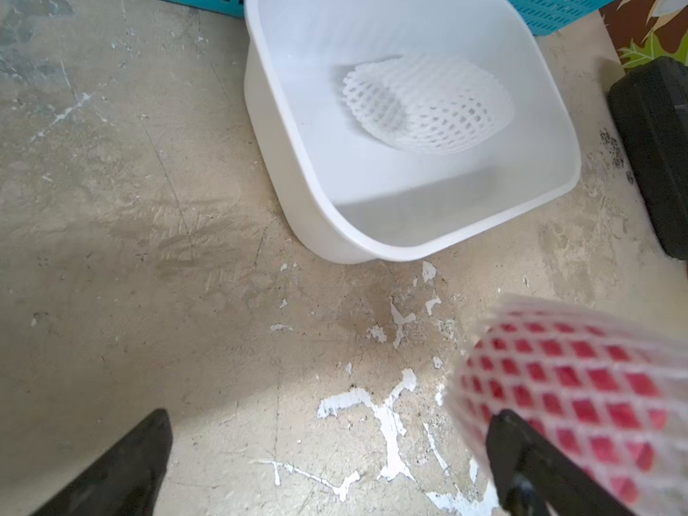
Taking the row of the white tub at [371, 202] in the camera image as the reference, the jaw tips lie below it.
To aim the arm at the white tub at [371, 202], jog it 0.028 meters to the right and 0.009 meters up.
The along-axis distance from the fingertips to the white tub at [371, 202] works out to 0.157 meters.
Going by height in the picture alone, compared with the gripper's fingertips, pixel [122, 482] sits lower.
